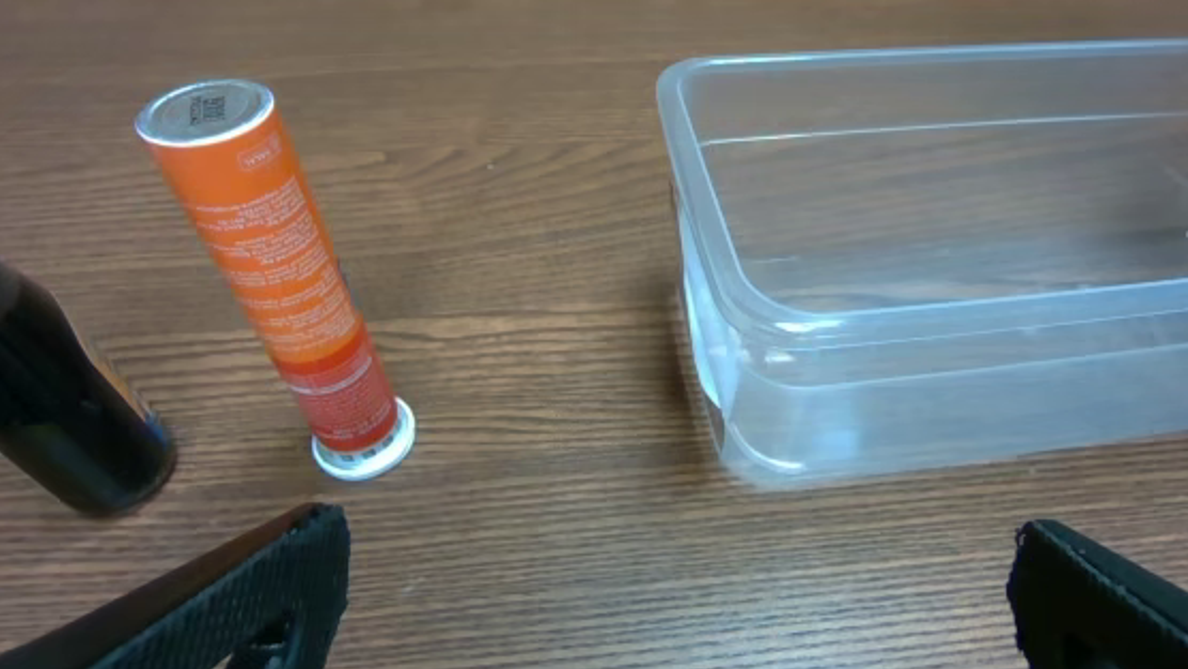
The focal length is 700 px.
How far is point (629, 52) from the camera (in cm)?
45.3
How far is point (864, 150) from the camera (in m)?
0.28
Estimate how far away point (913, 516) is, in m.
0.24
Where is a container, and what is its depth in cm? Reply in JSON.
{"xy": [1001, 274], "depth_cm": 32.5}
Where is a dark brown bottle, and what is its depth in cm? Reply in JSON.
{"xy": [80, 432], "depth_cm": 20.1}
